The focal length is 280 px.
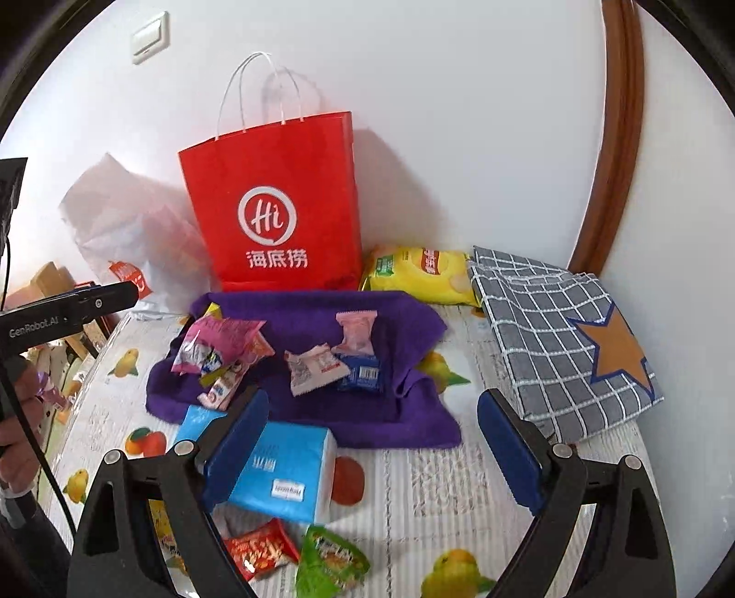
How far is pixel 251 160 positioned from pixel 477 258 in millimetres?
389

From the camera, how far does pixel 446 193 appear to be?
0.42 m

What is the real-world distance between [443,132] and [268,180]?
26.0cm

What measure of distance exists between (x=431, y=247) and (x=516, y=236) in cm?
16.7

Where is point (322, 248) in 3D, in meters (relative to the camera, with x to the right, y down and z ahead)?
(-0.066, -0.084, 0.359)

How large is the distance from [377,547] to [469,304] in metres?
0.35

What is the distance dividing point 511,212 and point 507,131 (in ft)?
0.48

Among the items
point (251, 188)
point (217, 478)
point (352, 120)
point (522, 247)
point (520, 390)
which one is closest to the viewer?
point (217, 478)

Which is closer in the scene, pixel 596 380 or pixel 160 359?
pixel 596 380

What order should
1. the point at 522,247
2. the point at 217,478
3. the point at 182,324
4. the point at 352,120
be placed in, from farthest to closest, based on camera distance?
the point at 522,247 > the point at 182,324 > the point at 352,120 > the point at 217,478

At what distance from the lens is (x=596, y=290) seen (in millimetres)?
383

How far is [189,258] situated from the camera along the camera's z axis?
0.39 m

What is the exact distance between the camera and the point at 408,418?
25.6 cm

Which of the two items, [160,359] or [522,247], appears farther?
[522,247]

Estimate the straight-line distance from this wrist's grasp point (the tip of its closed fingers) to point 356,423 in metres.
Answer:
0.14

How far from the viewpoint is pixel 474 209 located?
0.44 meters

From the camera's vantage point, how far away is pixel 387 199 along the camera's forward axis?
0.43 meters

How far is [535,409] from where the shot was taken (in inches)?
9.95

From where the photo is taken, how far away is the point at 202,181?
0.29 m

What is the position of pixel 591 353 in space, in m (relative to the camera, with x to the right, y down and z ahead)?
(0.313, 0.057, 0.313)

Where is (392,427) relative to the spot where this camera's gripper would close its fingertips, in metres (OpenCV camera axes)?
(0.017, 0.069, 0.119)

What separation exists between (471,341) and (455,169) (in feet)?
0.87

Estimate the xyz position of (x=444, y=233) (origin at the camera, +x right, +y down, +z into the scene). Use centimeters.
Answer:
(12.4, -13.8, 46.8)

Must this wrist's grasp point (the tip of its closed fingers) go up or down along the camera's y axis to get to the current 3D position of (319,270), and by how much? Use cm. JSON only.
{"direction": "up", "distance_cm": 9.5}

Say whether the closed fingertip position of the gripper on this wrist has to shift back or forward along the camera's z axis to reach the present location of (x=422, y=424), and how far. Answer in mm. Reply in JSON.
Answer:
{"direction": "forward", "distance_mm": 123}

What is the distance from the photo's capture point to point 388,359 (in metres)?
0.34
